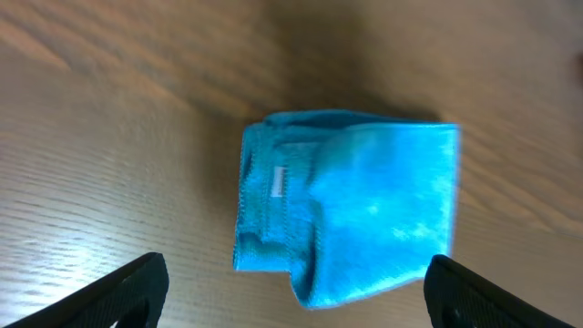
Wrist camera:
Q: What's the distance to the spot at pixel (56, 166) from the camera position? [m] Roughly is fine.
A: 0.17
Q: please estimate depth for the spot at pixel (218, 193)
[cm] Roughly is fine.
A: 20
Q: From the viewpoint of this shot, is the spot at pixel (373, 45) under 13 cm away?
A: No.
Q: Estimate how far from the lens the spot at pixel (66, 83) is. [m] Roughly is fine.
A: 0.17
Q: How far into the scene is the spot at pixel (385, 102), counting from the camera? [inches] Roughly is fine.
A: 10
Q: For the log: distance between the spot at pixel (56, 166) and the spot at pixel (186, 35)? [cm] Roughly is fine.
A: 11
